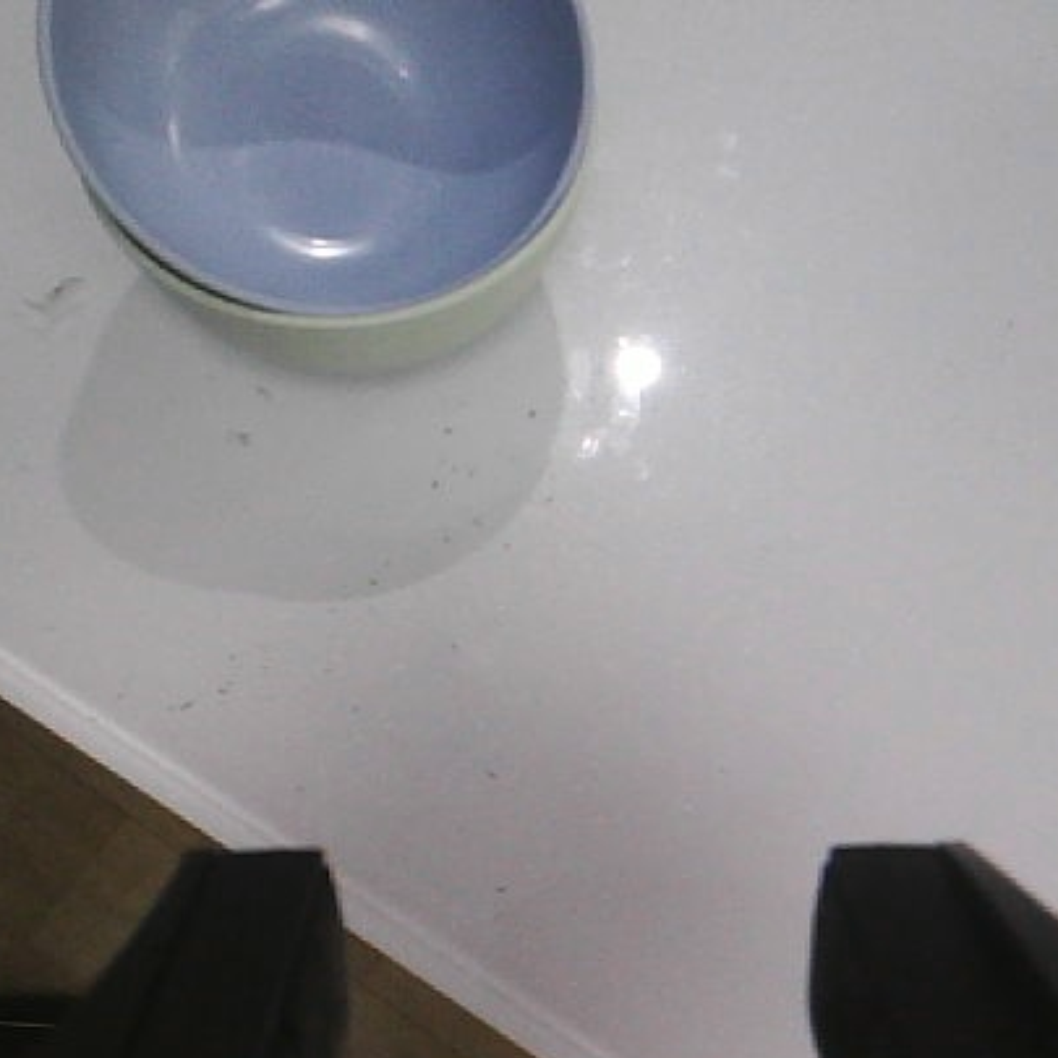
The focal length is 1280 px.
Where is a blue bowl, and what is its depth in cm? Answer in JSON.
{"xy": [327, 158], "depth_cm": 38.3}
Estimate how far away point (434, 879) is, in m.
0.317
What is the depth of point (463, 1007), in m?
0.306
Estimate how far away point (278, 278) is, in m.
0.371
